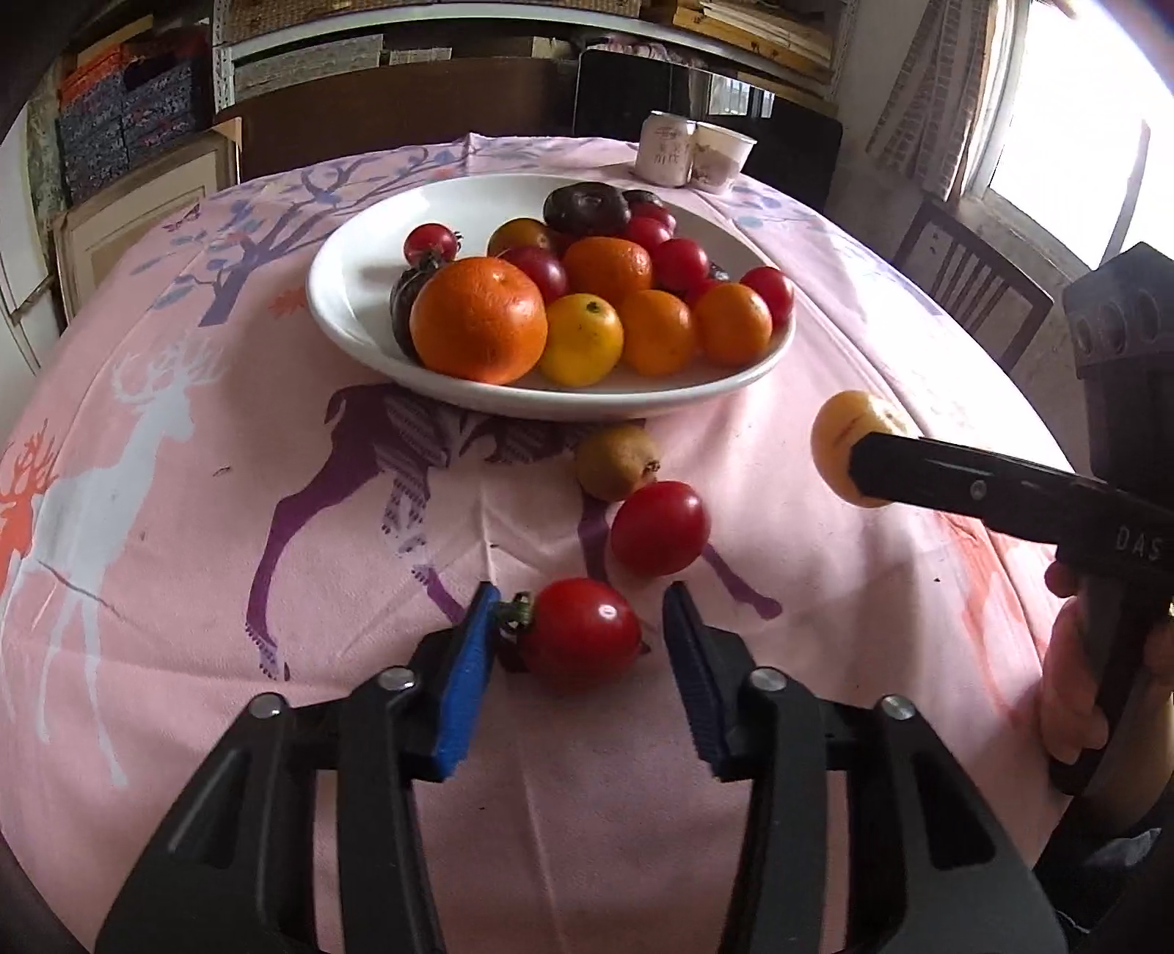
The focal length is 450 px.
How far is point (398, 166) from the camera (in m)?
0.40
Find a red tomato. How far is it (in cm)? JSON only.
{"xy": [582, 635], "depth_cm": 10.5}
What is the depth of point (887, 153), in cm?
93.0
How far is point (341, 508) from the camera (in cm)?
14.3
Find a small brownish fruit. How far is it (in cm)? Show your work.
Pixel: (614, 461)
Opposite edges: (579, 484), (651, 438)
Size in pixels = √((651 − 579)² + (484 − 438)²) = 85 px
Physical size ≈ 2.9 cm
Distance from the camera = focal length × physical size / size in pixels = 450 × 2.9 / 85 = 15.4 cm
